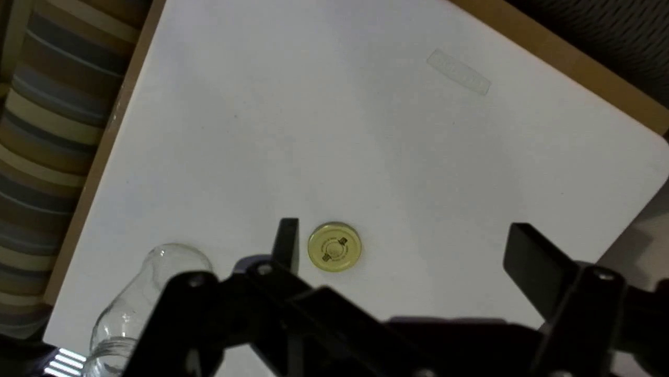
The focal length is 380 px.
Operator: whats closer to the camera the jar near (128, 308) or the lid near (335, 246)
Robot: the jar
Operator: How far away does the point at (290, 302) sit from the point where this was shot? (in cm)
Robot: 9.3 cm
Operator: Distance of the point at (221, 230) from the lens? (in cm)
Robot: 46.2 cm
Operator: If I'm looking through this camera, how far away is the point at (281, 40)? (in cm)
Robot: 38.9 cm
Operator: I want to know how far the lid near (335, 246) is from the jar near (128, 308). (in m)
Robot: 0.224 m
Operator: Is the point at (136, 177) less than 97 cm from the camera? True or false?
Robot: true
